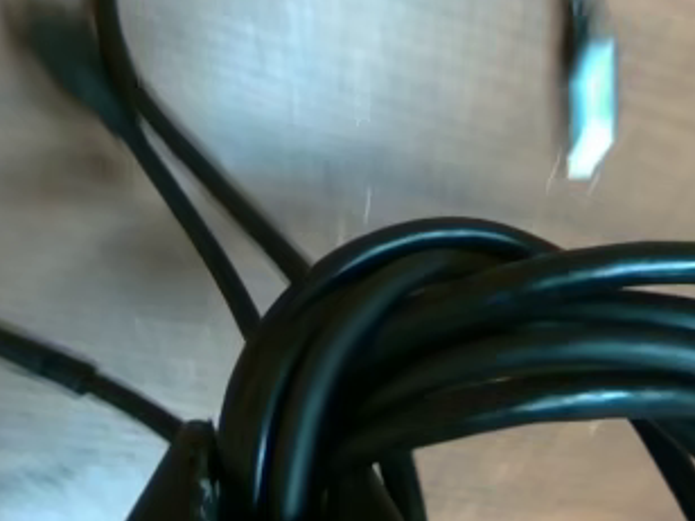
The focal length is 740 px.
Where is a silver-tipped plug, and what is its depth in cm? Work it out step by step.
Pixel: (592, 93)
Edges: (592, 39), (592, 177)
Size in pixels = 177 - 39 = 138 px
Physical size ≈ 3.8 cm
Distance from the camera = focal length * physical size / size in pixels = 740 * 3.8 / 138 = 20.4 cm
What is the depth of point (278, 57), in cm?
18.3
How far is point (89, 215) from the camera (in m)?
0.18
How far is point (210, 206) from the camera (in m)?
0.18
